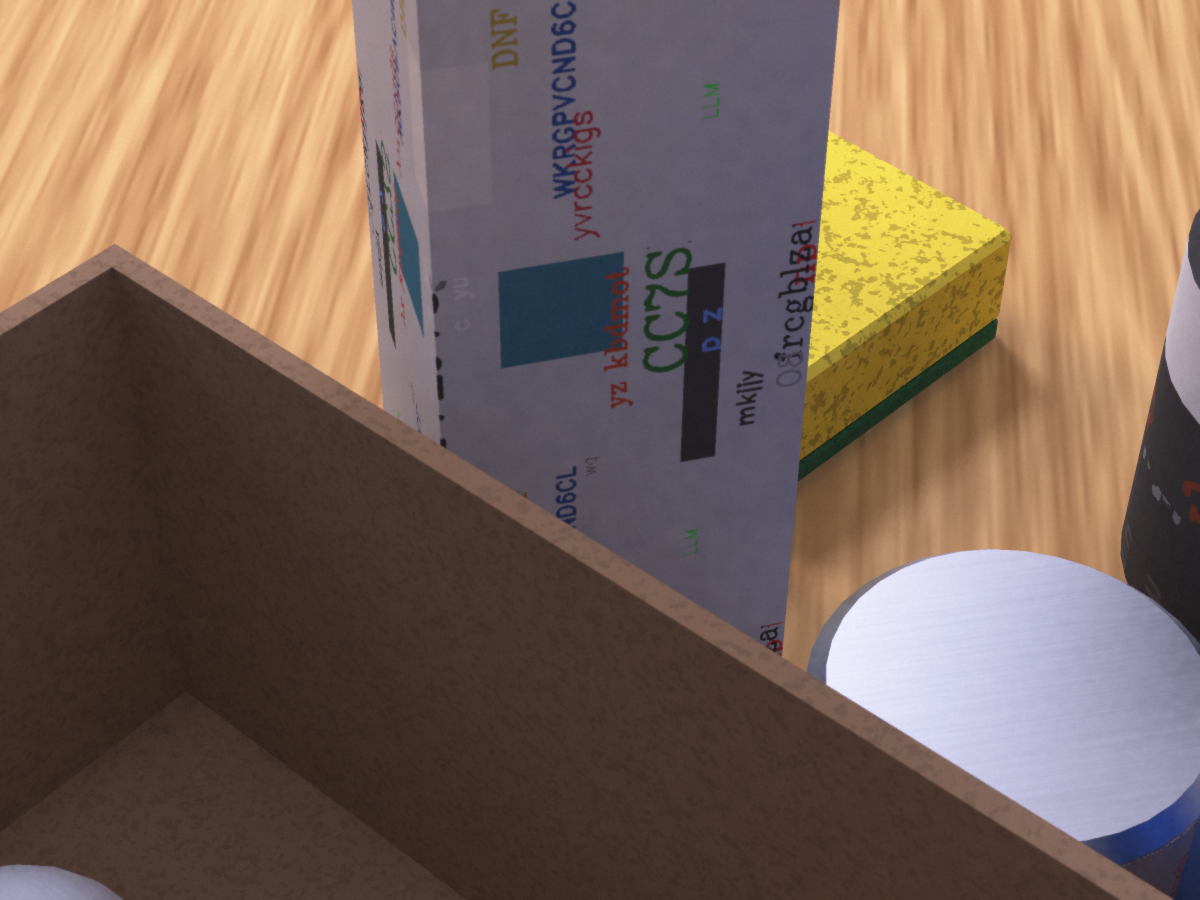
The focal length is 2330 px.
lens-to-spot at (500, 261) distance: 39 centimetres
the can at (1036, 692)–the spot at (745, 298) distance: 11 centimetres
straight-line distance the spot at (37, 400) to the spot at (107, 494): 3 centimetres
the can at (1036, 692) observed depth: 46 centimetres
